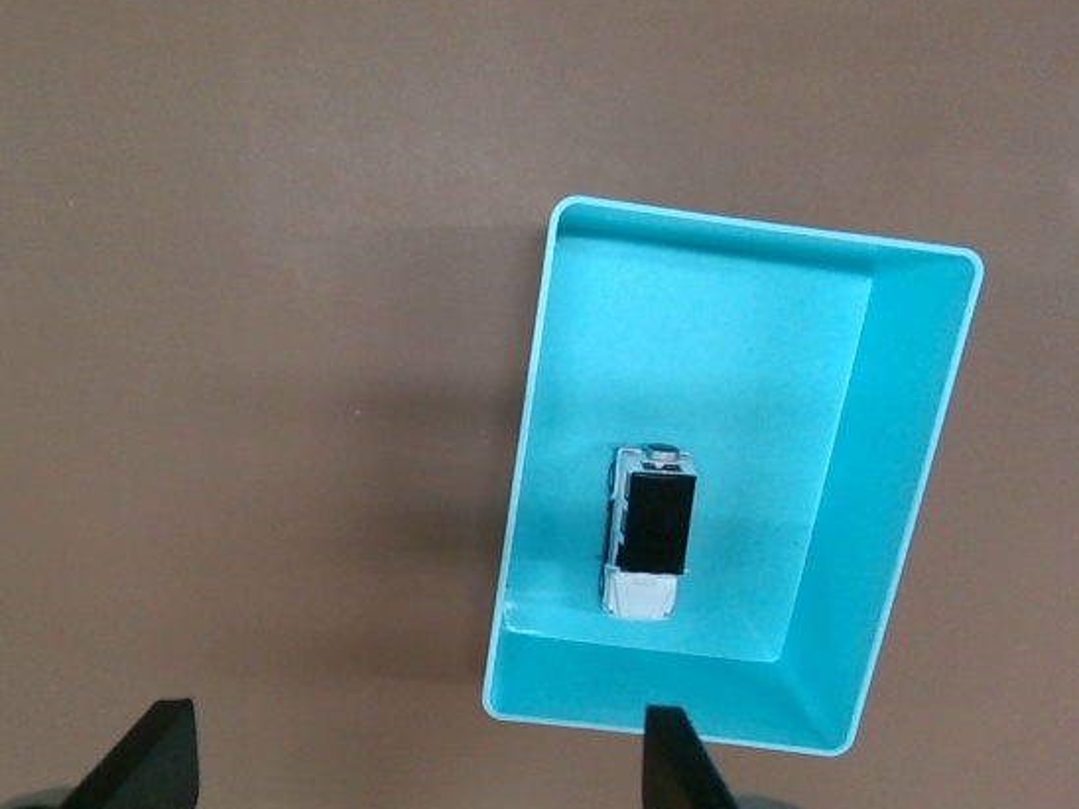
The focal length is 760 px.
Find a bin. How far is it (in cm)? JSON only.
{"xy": [916, 467], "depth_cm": 44.5}
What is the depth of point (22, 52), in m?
0.486
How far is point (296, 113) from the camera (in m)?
0.493
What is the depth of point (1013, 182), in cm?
50.0
